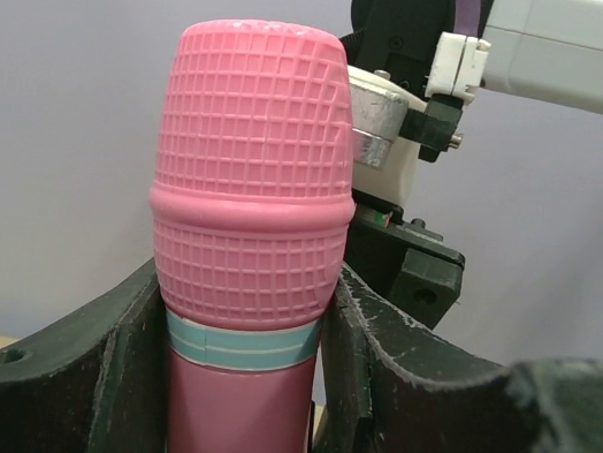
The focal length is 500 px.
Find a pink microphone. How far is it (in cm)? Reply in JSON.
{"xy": [250, 191], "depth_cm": 9.5}
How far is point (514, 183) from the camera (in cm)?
53.6
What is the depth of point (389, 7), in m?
0.235
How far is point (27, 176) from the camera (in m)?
0.593
